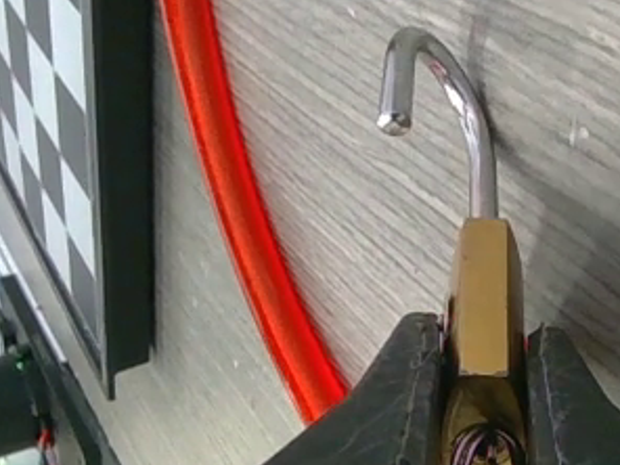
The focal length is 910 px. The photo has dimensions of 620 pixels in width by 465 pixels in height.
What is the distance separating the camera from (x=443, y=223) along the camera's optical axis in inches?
7.10

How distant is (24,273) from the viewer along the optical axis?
2.129 feet

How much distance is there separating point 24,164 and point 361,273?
0.270 metres

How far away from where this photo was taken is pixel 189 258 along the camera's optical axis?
0.329 metres

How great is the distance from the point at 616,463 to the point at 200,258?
24.3 cm

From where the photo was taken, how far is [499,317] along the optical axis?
0.126 meters

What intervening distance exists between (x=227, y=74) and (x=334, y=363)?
8.7cm

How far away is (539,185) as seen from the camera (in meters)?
0.151

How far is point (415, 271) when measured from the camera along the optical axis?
0.193 metres

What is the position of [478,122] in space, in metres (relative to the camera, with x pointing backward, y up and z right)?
(-0.158, 0.019, 0.030)

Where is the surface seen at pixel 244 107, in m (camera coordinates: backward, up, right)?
(-0.259, 0.034, -0.017)

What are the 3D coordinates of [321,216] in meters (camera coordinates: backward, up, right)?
(-0.228, 0.004, 0.004)

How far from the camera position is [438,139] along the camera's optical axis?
17.6cm

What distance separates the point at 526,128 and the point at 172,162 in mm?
190

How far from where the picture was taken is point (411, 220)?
19.0 cm

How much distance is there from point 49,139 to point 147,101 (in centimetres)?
7.8

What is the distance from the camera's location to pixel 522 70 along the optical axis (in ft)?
0.488
